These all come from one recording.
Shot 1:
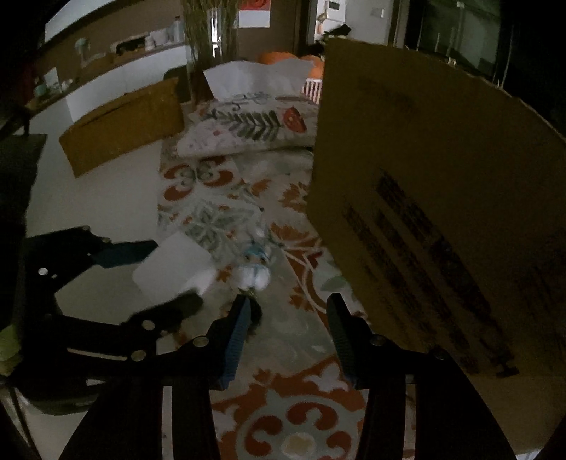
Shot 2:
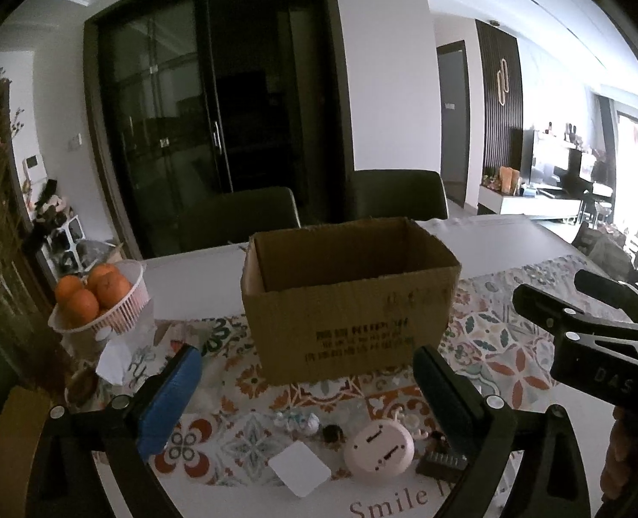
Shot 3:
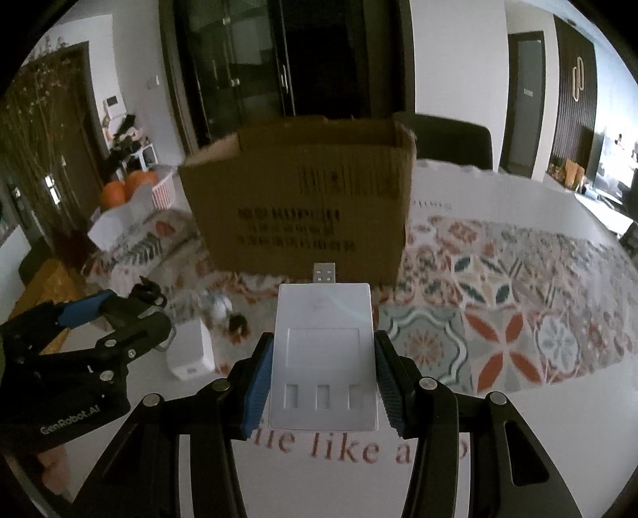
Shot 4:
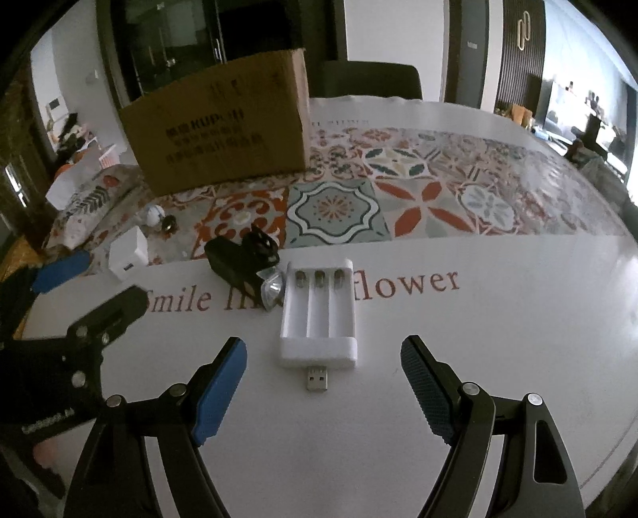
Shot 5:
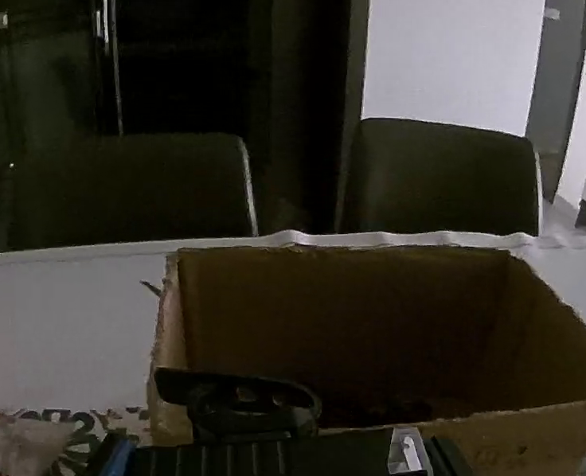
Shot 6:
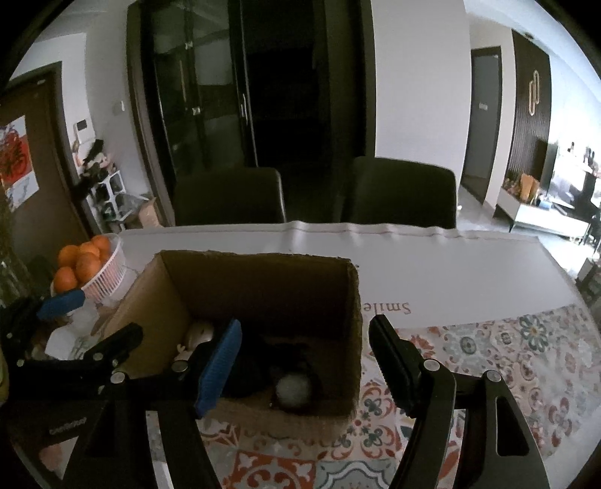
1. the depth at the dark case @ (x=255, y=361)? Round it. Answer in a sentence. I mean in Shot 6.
It's roughly 10 inches from the lens.
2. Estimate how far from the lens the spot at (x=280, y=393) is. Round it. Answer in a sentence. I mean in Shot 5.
It's roughly 5 inches from the lens.
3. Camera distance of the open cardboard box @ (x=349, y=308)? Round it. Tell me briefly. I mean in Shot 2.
10 inches from the camera.
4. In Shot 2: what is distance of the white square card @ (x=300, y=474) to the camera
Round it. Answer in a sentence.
The white square card @ (x=300, y=474) sits about 7 inches away.
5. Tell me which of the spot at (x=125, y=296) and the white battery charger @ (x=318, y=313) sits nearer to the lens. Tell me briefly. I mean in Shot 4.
The spot at (x=125, y=296), by the look of it.
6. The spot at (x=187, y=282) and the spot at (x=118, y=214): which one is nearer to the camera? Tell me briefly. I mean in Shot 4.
Going with the spot at (x=187, y=282).
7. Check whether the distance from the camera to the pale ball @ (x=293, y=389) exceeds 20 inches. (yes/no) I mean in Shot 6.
no
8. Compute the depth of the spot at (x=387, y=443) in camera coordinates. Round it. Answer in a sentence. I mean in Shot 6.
I'd say 8 inches.
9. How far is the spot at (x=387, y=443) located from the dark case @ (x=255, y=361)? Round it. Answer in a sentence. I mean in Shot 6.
That's roughly 8 inches.
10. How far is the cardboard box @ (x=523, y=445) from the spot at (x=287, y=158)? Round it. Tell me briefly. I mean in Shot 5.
Looks like 60 inches.
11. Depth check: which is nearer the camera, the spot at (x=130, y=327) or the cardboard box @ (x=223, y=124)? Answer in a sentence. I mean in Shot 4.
That's the spot at (x=130, y=327).
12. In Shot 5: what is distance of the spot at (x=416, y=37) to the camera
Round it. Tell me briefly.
53 inches.
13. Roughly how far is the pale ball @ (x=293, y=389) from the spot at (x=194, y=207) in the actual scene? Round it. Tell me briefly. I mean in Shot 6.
Estimated: 23 inches.
